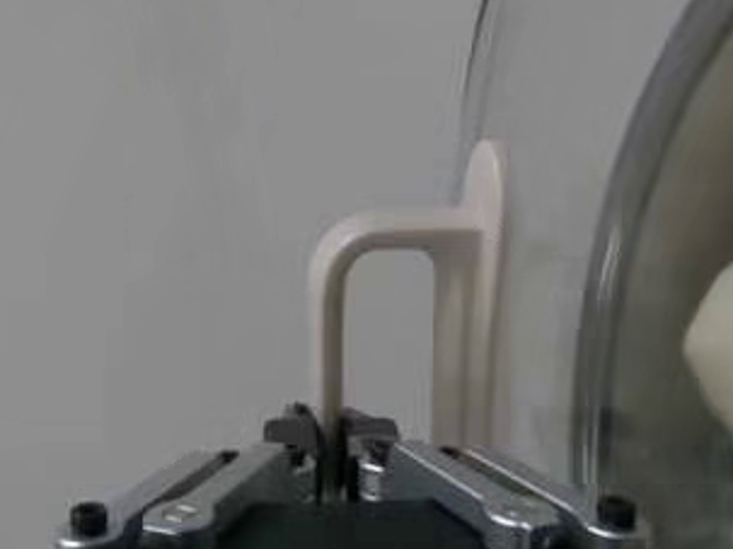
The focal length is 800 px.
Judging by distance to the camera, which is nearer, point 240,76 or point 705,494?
point 705,494

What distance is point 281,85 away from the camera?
20.90 inches

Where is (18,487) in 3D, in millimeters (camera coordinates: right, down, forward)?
(-252, 154, 556)

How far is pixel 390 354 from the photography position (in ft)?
1.842

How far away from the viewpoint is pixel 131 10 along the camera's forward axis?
51.7 cm

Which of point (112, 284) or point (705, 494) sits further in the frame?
point (112, 284)

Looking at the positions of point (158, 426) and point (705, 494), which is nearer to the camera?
point (705, 494)

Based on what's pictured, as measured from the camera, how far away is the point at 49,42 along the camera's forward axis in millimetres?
516

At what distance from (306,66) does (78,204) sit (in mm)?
183

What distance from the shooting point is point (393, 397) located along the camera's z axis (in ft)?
1.856

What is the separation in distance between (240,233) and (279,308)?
0.058 meters

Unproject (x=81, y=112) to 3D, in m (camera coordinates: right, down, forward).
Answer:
(-0.196, -0.111, 0.524)

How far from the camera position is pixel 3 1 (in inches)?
20.11

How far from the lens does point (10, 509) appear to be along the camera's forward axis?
1.831 ft

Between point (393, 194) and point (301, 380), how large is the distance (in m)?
0.145

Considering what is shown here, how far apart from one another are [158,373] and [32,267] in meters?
0.115

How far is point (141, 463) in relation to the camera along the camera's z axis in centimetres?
56.0

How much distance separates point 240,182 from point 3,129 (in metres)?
0.169

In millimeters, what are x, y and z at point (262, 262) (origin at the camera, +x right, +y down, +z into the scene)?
(-73, -9, 546)

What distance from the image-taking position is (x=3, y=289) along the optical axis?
537mm

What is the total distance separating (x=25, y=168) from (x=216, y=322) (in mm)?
171
